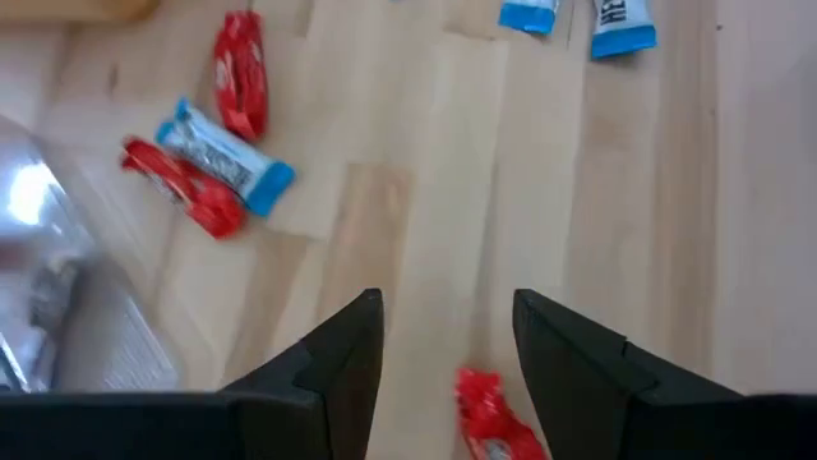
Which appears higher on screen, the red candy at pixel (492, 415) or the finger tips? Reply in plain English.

In the 2D image, the finger tips appear higher than the red candy at pixel (492, 415).

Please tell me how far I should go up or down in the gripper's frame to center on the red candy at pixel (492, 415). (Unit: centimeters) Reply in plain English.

For the arm to point straight at the red candy at pixel (492, 415), its up/down shift in the end effector's frame is 9.3 cm down.

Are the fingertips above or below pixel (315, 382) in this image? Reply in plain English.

In the image, the fingertips are above pixel (315, 382).

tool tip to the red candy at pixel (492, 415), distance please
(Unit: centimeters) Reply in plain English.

The red candy at pixel (492, 415) is 11.3 cm away.

